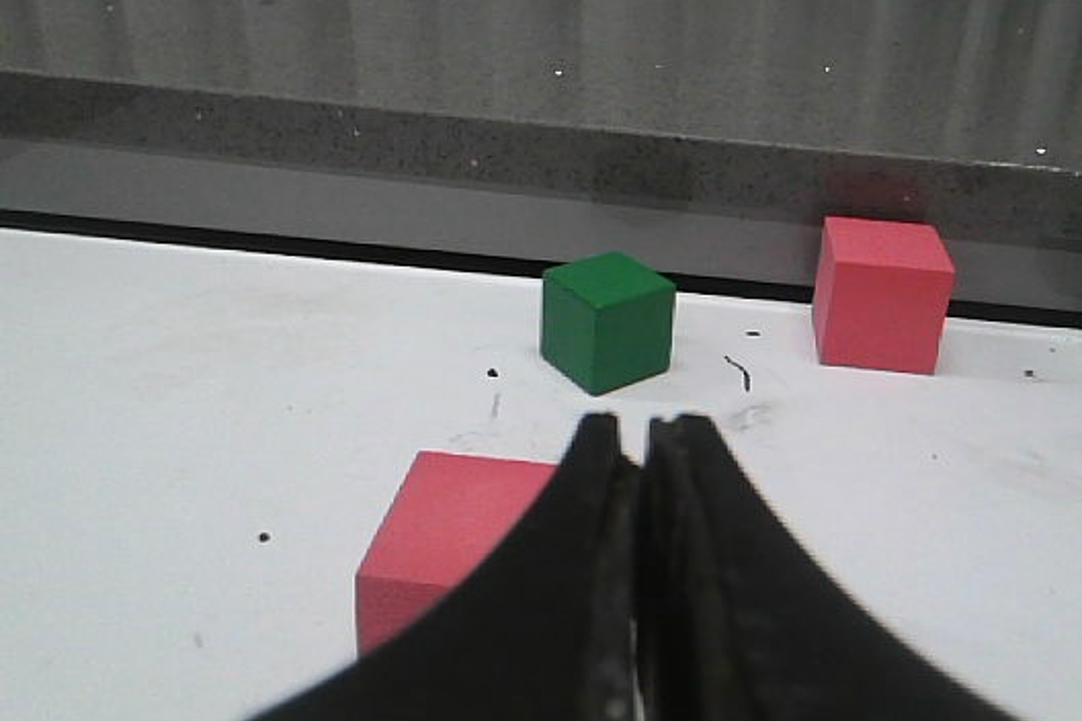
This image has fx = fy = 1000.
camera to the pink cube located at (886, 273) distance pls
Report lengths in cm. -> It's 49.7 cm away.
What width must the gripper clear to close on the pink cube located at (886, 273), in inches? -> My estimate is 2.6 in.
